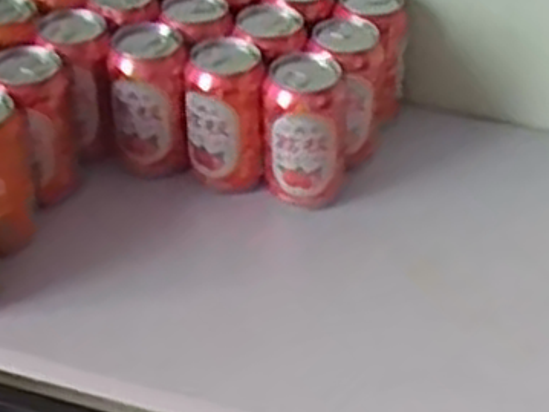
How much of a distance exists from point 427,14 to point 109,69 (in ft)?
0.897

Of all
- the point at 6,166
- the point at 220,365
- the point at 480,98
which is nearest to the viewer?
the point at 6,166

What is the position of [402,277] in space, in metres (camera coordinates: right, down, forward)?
(0.103, 0.058, 0.863)

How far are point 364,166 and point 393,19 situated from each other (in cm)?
12.5

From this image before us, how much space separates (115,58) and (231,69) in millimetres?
92

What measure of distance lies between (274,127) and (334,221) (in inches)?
3.75

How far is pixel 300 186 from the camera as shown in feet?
2.775

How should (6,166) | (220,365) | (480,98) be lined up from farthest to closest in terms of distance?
(480,98) → (220,365) → (6,166)

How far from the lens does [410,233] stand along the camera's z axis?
872mm

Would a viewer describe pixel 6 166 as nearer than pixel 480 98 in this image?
Yes

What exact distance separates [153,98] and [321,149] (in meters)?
0.136

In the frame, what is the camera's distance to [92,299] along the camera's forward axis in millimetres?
809

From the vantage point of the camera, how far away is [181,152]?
2.874 feet

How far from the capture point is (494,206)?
879mm

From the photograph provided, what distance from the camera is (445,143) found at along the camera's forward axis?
90.0cm

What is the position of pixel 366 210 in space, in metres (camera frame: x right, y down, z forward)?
(0.075, 0.004, 0.875)

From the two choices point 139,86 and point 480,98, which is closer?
point 139,86

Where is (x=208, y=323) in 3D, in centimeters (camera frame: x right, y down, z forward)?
(-5.1, 9.1, 84.1)

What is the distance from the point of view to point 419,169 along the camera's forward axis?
891 millimetres

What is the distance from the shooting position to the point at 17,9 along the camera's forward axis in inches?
34.52

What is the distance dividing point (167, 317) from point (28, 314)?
0.106 metres

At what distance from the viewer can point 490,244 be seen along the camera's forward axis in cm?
87.3

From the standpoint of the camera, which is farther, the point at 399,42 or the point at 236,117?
the point at 399,42
